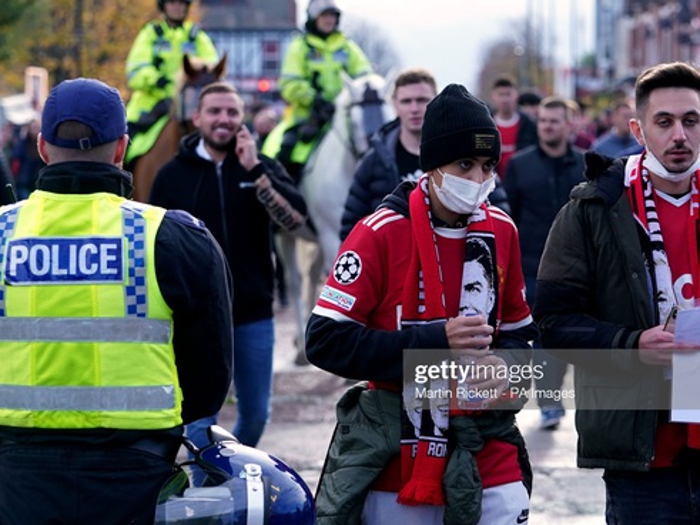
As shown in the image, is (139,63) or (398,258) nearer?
(398,258)

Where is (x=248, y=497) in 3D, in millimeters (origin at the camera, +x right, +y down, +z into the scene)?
(-246, 570, 4243)

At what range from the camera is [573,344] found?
5133 millimetres

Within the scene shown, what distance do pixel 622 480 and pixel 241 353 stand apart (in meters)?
3.56

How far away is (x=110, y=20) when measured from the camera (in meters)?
52.1

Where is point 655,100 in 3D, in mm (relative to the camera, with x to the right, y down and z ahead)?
(908, -482, 5232)

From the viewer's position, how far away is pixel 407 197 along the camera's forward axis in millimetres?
5014

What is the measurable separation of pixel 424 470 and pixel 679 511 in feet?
2.71

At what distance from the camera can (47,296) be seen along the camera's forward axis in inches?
170

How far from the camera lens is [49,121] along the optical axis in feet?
14.7

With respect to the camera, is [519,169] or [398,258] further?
[519,169]

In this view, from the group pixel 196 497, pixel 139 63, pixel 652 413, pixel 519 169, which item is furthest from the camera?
pixel 139 63

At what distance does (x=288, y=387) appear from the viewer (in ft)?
42.1

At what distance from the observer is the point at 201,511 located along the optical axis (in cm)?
419

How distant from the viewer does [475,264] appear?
490 centimetres

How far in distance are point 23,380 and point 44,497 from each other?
1.00 feet

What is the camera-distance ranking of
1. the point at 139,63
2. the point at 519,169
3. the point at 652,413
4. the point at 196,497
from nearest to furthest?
the point at 196,497 < the point at 652,413 < the point at 519,169 < the point at 139,63

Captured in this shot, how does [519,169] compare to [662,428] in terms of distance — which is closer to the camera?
[662,428]

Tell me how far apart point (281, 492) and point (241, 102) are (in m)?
4.60

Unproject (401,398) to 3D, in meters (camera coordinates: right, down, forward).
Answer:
(0.14, 0.38, 4.84)

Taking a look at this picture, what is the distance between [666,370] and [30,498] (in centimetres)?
190

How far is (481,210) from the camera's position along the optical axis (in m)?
5.03

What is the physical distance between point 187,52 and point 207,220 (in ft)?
18.0
